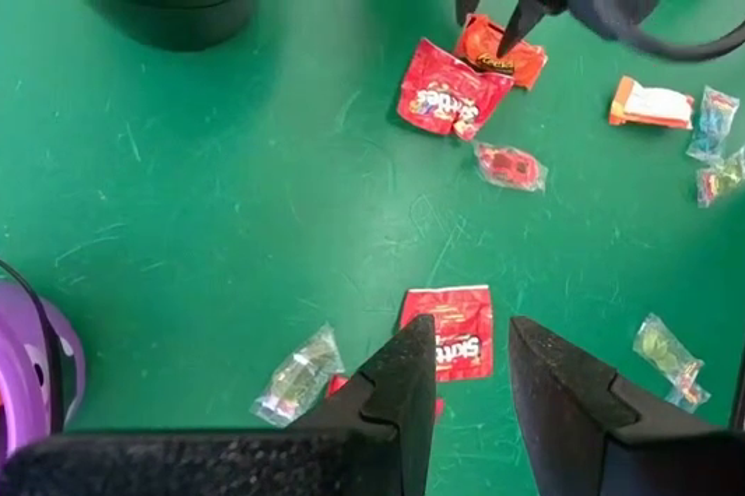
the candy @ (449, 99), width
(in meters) 0.071
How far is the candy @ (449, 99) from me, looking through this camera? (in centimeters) 34.3
